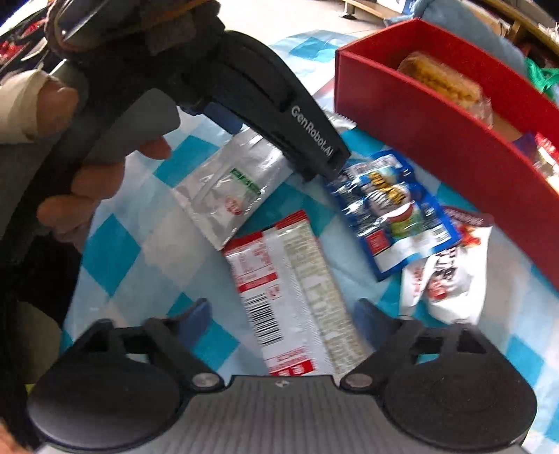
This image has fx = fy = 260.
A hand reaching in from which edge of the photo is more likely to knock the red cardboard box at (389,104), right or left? Right.
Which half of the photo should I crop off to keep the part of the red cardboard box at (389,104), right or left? Left.
